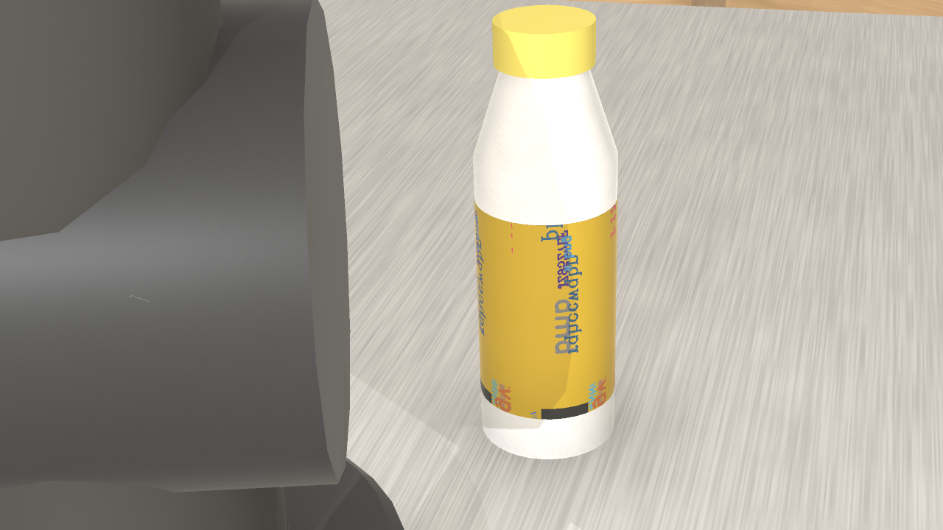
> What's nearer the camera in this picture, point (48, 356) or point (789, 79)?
point (48, 356)
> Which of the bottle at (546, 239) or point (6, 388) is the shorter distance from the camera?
point (6, 388)
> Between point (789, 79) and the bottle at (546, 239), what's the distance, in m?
0.401 metres
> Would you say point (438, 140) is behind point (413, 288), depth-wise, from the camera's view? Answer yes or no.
yes
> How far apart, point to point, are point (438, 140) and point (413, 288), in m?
0.163 metres
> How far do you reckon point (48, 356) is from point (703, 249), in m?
0.362 metres
